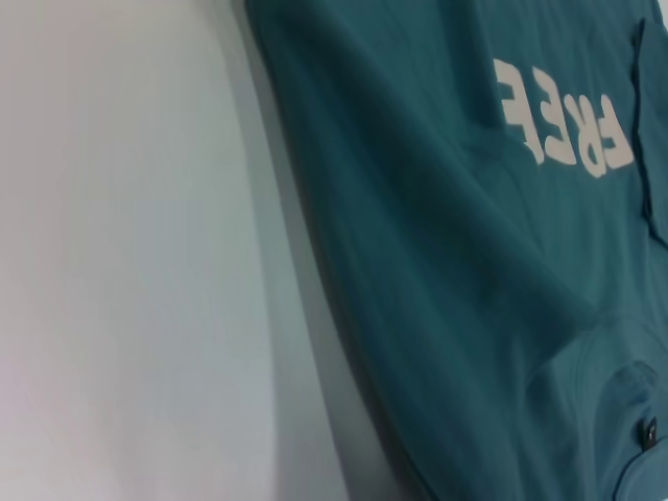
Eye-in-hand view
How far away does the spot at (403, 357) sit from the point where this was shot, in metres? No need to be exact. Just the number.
0.19
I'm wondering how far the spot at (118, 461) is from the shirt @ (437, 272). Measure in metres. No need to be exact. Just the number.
0.11
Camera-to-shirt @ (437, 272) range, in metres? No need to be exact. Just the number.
0.20
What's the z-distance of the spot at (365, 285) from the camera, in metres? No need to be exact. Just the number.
0.19
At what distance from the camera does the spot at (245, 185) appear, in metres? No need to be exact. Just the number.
0.19
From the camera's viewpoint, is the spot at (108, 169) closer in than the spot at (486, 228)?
yep
